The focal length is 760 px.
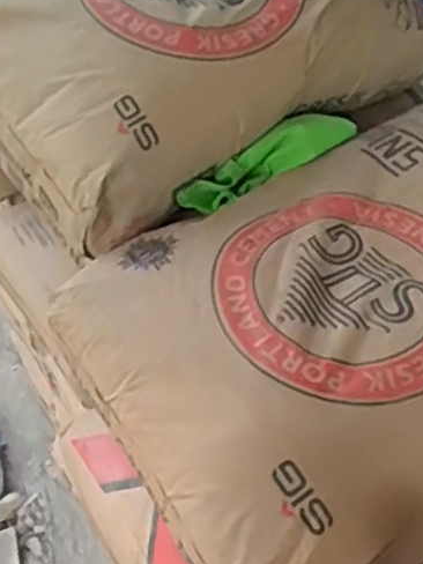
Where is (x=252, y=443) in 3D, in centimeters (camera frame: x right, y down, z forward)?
(3.3, 13.0, 61.3)

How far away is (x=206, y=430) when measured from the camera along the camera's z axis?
0.632 meters

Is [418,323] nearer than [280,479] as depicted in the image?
No

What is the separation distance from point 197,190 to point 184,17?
17.9 cm

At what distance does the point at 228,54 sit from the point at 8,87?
24.2 cm

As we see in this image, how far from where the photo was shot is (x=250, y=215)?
77.9cm

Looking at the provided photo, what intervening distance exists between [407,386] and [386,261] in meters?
0.138

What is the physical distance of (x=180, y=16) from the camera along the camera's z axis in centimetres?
79.8

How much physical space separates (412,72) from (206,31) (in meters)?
0.325

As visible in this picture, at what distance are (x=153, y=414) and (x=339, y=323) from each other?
180 mm

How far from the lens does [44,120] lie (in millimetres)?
788

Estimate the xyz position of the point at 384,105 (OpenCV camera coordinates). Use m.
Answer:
(0.227, -0.231, 0.993)

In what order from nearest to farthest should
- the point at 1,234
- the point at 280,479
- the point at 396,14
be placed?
the point at 280,479
the point at 396,14
the point at 1,234

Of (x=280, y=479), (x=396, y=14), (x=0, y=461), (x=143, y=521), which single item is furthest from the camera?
(x=0, y=461)

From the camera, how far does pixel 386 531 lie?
0.615 m

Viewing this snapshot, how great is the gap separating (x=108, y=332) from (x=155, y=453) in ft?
0.377

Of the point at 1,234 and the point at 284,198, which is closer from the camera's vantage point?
the point at 284,198

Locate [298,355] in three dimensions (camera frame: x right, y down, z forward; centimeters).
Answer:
(7.4, 6.2, 64.2)

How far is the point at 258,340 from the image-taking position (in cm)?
65.5

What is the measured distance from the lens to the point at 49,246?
1.071 metres

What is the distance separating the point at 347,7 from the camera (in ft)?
2.805

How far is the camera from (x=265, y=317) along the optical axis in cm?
66.8
